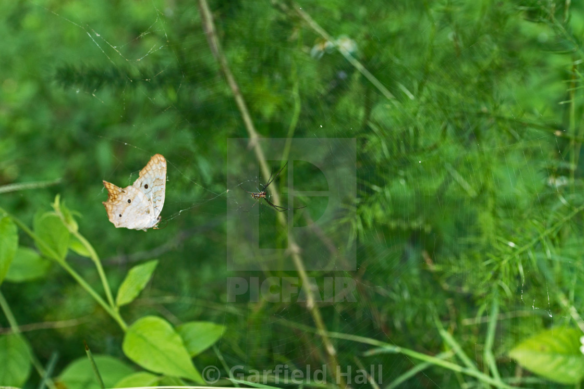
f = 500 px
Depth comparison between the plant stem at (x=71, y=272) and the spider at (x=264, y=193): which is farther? The spider
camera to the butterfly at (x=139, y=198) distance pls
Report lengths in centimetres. 19.0 cm
